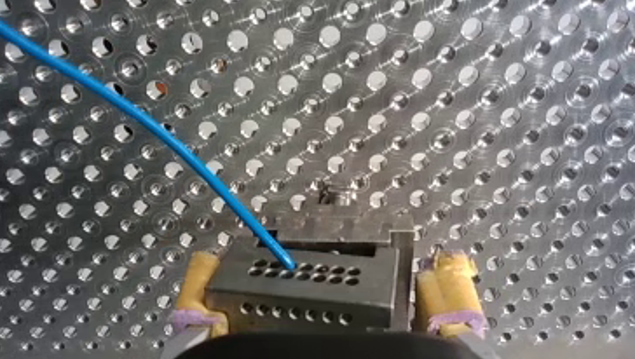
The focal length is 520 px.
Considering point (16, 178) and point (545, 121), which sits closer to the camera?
point (545, 121)

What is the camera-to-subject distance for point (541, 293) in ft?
0.926

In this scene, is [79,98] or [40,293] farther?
[40,293]

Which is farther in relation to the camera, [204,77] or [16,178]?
[16,178]

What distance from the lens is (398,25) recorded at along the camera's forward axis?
226 mm

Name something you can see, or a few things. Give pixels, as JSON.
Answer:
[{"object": "thin blue cable", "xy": [126, 110]}]

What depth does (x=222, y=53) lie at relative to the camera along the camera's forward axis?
235mm

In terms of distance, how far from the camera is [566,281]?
0.913 feet

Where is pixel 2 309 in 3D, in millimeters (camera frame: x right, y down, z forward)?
(-181, 75, 303)

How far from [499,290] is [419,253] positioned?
0.163ft

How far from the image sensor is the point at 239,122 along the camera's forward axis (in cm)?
24.8

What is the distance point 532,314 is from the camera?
0.288m

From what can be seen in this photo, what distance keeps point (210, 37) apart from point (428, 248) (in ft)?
0.488

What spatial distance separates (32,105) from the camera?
0.820 feet

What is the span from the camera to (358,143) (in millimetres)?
250

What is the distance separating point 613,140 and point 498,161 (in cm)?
5.2

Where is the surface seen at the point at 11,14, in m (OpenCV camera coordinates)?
(-0.133, -0.071, 0.232)

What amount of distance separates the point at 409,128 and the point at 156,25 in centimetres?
12.1
